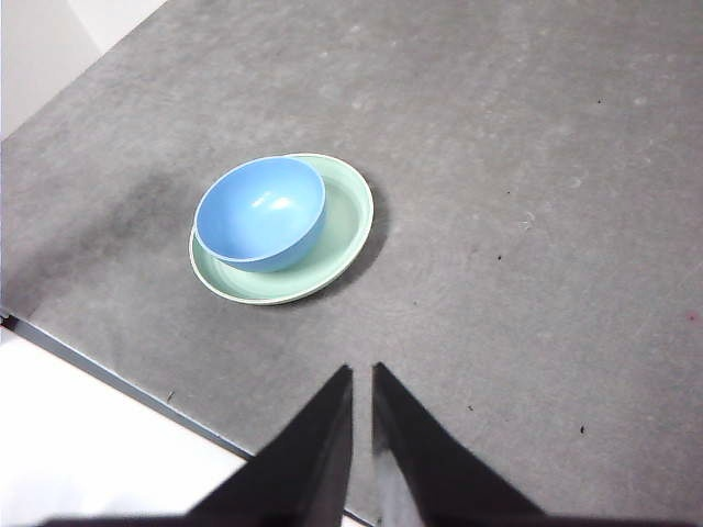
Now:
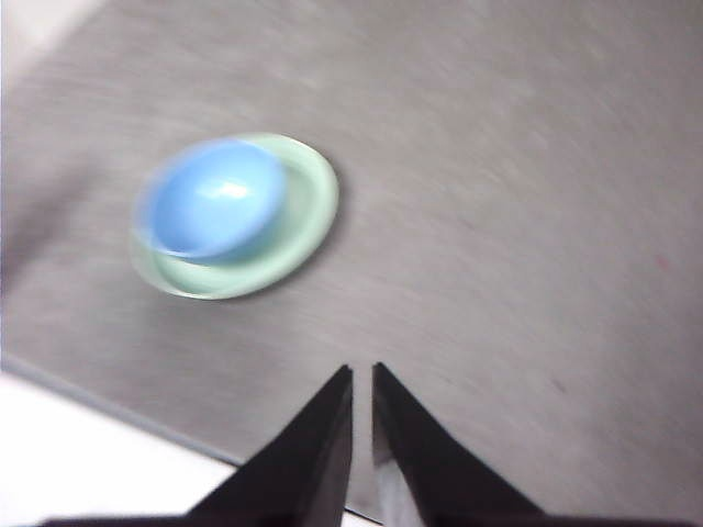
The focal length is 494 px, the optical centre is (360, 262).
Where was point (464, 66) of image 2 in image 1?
[507, 102]
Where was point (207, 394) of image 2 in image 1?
[238, 398]
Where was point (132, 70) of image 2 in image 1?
[187, 78]
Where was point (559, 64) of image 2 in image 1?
[602, 108]
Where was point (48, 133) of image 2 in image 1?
[104, 132]
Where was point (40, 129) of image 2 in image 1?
[96, 127]
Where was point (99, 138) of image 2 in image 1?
[152, 142]
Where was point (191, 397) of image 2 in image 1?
[224, 399]
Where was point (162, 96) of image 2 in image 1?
[214, 106]
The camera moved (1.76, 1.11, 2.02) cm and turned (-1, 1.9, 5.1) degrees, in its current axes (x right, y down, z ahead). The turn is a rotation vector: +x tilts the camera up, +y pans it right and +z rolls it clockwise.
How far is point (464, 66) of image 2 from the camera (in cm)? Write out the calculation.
Match in image 1: (507, 102)
Lens distortion: small
Without the rotation = (507, 102) rotated by (1, -1.9, -5.1) degrees = (475, 82)
Shift in y = 82 - 66 = 16 px
Pixels from centre = 82 - 262 = -180 px
Depth = (focal length × move down - pixels from centre × move ahead) / shift = (494 × 1.11 - (-180) × 2.02) / 16 = (548.34 - (-363.6)) / 16 = 911.94 / 16 = 57.0 cm
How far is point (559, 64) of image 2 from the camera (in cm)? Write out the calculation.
Match in image 1: (602, 108)
Lens distortion: small
Without the rotation = (602, 108) rotated by (1, -1.9, -5.1) degrees = (569, 81)
Shift in y = 81 - 64 = 17 px
Pixels from centre = 81 - 262 = -181 px
Depth = (focal length × move down - pixels from centre × move ahead) / shift = (494 × 1.11 - (-181) × 2.02) / 17 = (548.34 - (-365.62)) / 17 = 913.96 / 17 = 53.8 cm
